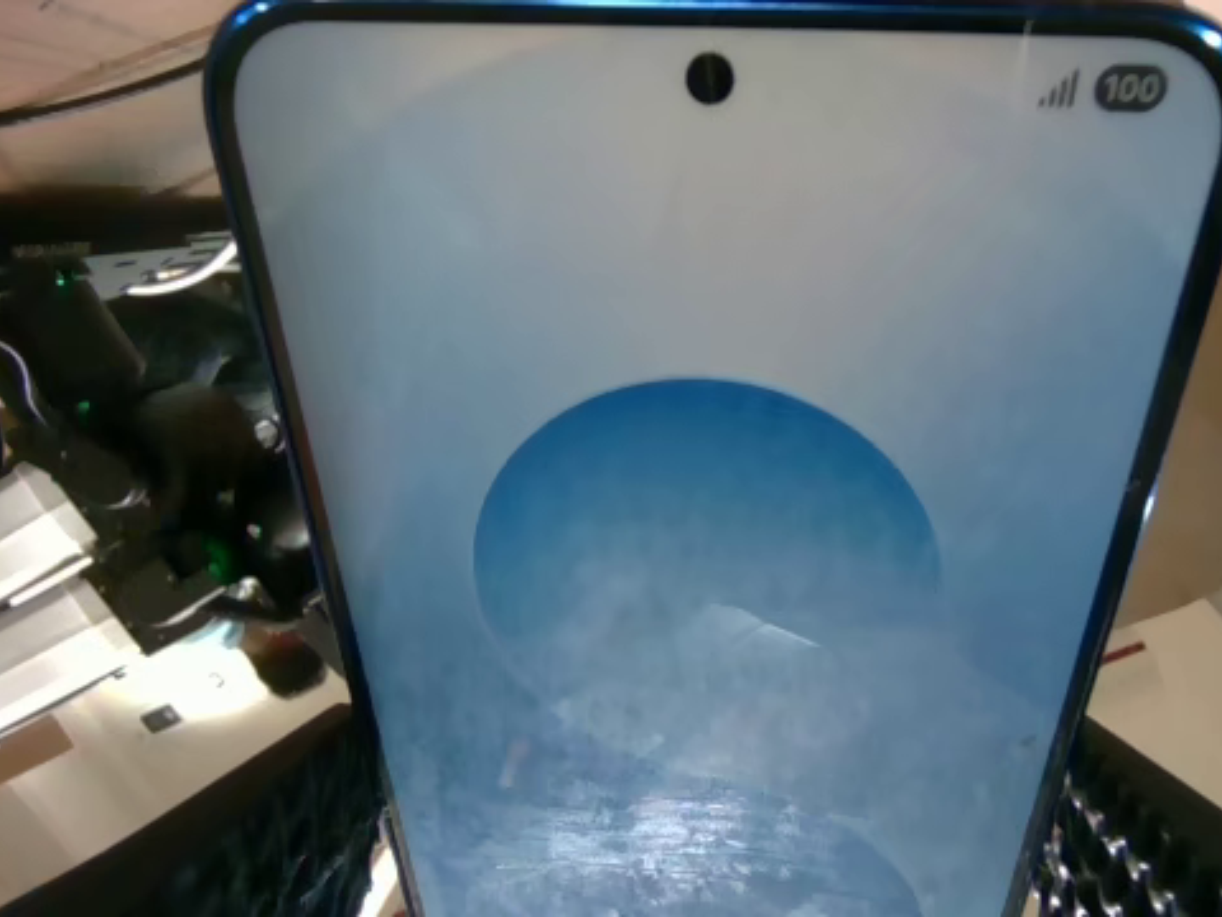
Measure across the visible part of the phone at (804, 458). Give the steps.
Physical size ~ 8.0 cm
Endpoints: (294, 458), (1159, 458)
Size in the image = 1159 - 294 = 865 px
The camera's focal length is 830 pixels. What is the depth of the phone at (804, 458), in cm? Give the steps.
Depth = focal length * physical size / size in the image = 830 * 8.0 / 865 = 7.7 cm
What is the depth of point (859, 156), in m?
0.066
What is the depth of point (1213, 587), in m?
0.931
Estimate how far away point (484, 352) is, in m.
0.073
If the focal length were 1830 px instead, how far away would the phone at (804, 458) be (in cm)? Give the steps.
Depth = focal length * physical size / size in the image = 1830 * 8.0 / 865 = 16.9 cm
